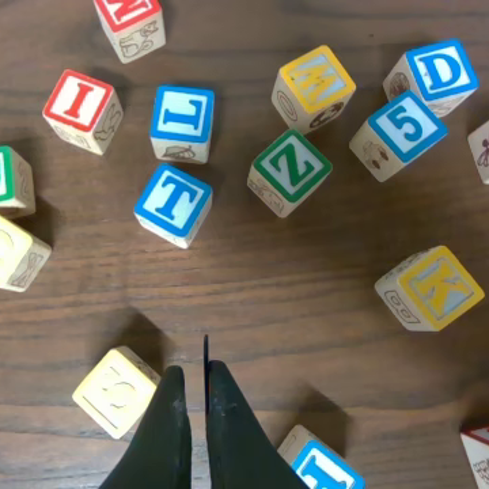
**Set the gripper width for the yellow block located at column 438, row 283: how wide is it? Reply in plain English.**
roughly 1.1 inches

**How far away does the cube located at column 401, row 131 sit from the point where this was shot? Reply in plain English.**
8.7 inches or so.

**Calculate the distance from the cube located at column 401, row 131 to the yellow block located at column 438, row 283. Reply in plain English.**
I'd say 3.0 inches.

